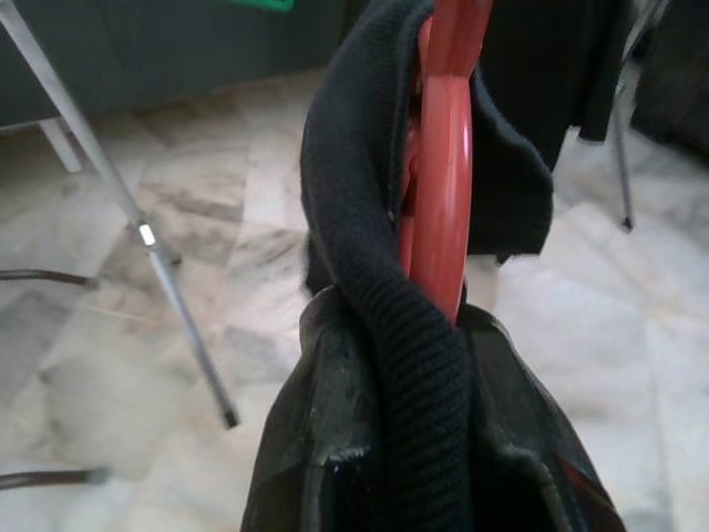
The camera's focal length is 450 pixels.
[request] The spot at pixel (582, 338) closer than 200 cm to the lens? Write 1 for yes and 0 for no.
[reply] 1
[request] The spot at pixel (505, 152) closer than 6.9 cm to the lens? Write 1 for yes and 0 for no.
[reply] 0
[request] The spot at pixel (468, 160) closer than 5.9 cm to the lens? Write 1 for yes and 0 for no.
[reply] 0
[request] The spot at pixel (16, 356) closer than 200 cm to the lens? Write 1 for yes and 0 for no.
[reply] 1
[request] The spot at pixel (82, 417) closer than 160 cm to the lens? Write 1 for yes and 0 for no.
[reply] 1
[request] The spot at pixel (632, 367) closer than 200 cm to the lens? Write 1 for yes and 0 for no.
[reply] 1
